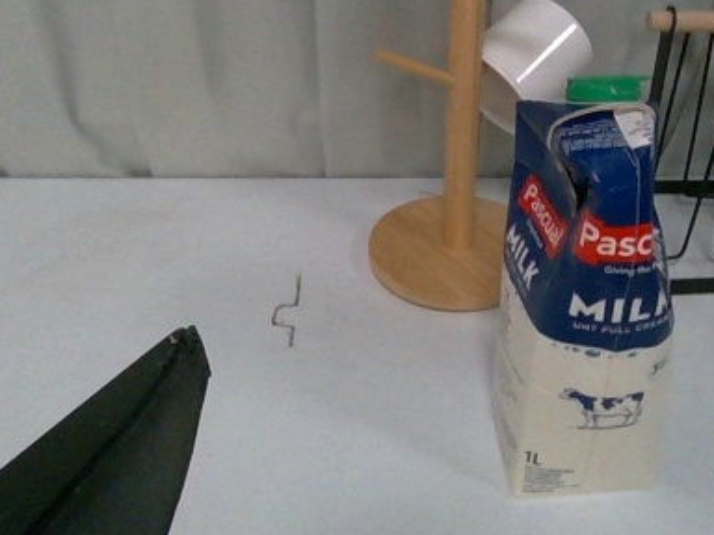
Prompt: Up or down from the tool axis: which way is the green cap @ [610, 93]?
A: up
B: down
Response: B

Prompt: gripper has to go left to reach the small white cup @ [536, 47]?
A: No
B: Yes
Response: A

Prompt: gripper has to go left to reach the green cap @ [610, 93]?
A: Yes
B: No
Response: B

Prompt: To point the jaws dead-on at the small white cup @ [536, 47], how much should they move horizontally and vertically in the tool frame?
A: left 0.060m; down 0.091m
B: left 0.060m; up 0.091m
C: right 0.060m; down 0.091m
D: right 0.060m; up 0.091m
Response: C

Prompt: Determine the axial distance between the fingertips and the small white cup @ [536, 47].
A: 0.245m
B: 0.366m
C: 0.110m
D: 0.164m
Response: B

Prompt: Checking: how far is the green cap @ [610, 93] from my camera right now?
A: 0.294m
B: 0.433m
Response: A

